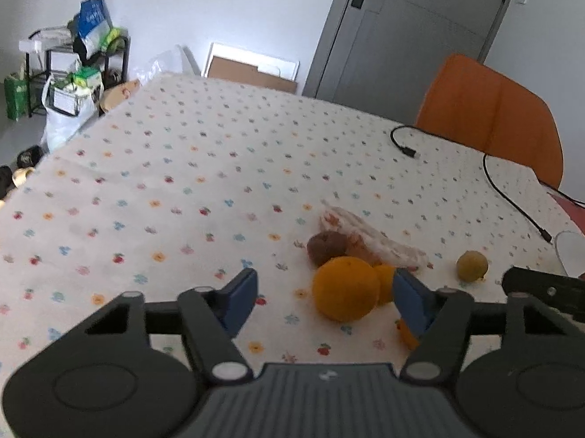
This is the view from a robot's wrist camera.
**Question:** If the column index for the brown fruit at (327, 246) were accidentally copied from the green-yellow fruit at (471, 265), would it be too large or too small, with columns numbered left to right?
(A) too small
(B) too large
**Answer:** B

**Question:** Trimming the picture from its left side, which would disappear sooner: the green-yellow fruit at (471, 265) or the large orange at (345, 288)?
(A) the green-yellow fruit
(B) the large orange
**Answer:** B

